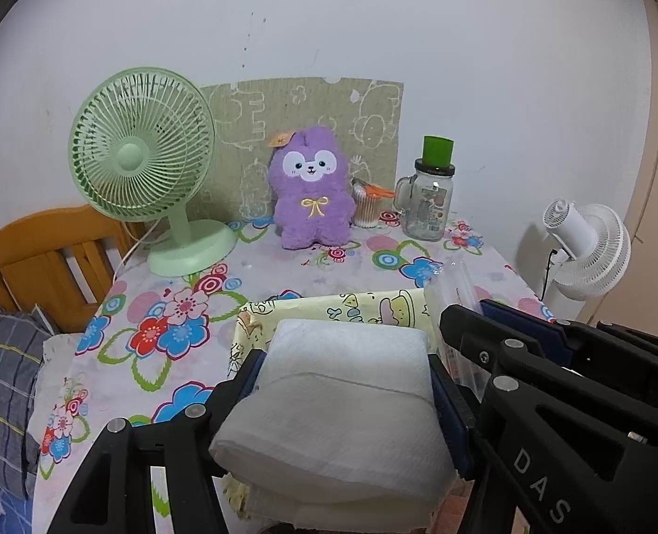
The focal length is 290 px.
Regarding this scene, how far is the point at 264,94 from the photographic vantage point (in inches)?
17.80

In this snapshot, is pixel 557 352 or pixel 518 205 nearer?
pixel 557 352

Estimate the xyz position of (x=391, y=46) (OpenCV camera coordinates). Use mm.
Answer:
(111, -423, 421)

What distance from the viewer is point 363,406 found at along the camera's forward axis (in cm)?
7.1

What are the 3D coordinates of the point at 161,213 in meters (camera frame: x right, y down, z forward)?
(-0.236, -0.078, 0.352)

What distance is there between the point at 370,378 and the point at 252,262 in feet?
1.291

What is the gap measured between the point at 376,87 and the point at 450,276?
0.483 metres

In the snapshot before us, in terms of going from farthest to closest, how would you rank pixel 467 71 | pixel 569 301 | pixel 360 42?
pixel 569 301
pixel 467 71
pixel 360 42

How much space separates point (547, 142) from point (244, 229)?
31.08 inches

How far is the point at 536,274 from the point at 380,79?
0.815 meters

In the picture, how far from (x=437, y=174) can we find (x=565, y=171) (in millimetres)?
560

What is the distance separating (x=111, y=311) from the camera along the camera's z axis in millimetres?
347

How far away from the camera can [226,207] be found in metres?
0.566

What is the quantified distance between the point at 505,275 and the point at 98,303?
951mm

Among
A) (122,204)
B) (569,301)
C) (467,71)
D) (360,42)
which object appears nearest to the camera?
(122,204)

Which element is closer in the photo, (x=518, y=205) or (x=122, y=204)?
(x=122, y=204)

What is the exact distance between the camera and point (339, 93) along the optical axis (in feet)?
1.541

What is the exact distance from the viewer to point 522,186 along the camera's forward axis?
0.622m

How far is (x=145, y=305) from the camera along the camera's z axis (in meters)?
0.361

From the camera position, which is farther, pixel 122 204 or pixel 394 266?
pixel 394 266

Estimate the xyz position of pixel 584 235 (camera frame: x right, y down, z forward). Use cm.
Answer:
(63.8, -8.9, 50.5)

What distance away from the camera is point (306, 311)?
226 mm

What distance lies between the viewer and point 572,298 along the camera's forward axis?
0.566 m
